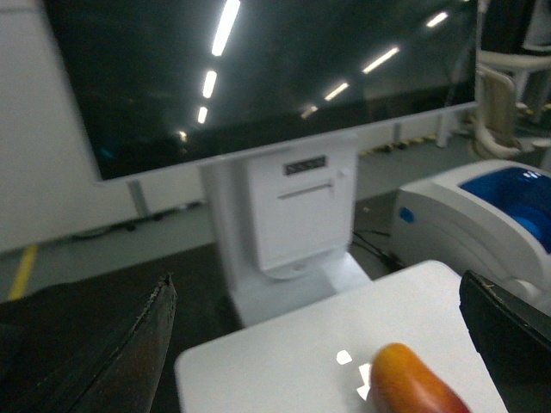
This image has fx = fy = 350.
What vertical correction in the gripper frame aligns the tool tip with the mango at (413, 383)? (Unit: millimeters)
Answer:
The TCP, moving up or down in the gripper's frame to center on the mango at (413, 383), needs to go 187 mm down.
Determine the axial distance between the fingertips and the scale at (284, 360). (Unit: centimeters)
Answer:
16 cm from the fingertips.
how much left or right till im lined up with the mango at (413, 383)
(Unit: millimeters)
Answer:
Something like 96 mm right.
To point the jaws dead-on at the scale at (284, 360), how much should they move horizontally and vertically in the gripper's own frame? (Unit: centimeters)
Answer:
The gripper should go 1 cm left and 24 cm down.
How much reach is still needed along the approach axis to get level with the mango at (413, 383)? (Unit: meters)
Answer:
0.09 m ahead.
